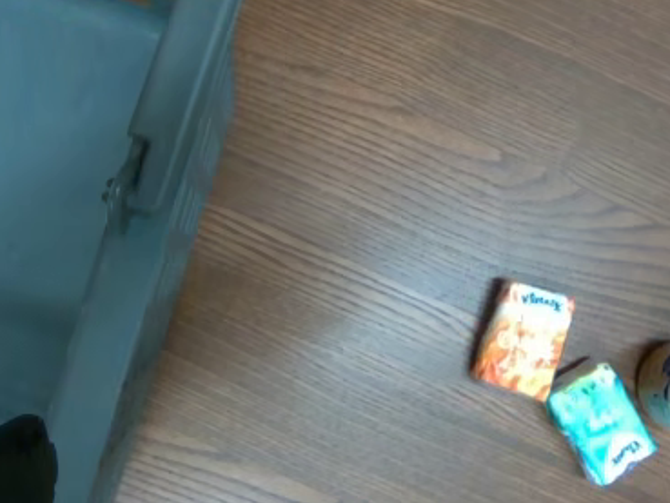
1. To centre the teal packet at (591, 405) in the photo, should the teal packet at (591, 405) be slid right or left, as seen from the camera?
left
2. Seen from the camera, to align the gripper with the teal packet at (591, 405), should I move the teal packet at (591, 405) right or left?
left
